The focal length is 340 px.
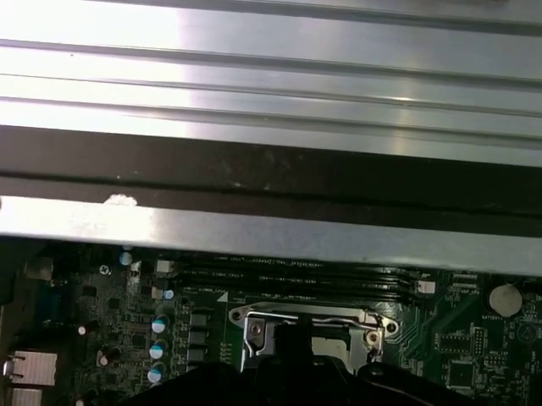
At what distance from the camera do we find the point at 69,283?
205 mm

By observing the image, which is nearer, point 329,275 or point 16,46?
point 329,275

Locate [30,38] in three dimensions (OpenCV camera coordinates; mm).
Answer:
(-161, -114, 223)

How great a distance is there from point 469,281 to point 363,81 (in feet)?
0.477

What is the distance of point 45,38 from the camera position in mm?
223

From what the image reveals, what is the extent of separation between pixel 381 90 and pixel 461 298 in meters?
0.143

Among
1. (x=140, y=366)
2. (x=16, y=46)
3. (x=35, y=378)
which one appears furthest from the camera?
(x=16, y=46)

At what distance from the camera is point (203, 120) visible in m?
0.231

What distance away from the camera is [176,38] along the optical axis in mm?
224

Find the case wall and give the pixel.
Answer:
(272, 229)

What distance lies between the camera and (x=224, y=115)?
23.1 cm

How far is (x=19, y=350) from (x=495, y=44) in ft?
1.122

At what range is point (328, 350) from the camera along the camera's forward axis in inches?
7.66

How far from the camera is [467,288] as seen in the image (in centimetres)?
20.7

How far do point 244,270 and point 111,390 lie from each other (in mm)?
110

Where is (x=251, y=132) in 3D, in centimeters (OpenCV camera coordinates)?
(-1.3, -5.1, 22.9)

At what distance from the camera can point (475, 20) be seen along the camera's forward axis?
0.223 metres

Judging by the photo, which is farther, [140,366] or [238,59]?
[238,59]
